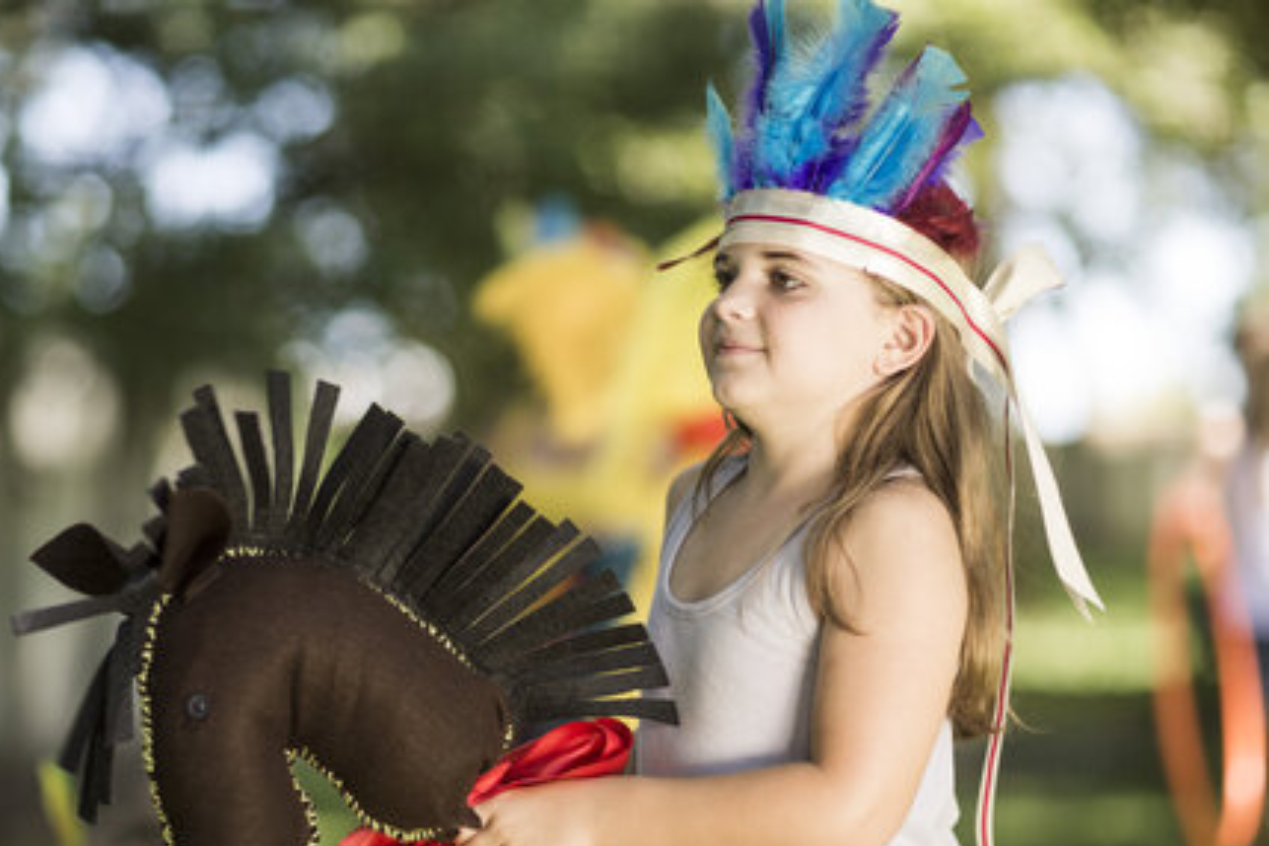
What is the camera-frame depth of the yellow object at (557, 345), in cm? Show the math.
Opposite edges: (492, 271), (598, 433)
Actual size across the view ≈ 23.6 cm
Apparent size = √((598 − 492)² + (433 − 271)²) = 194 px
Focal length ≈ 4480 px
Distance from the camera = focal length × actual size / apparent size = 4480 × 23.6 / 194 = 545.0 cm
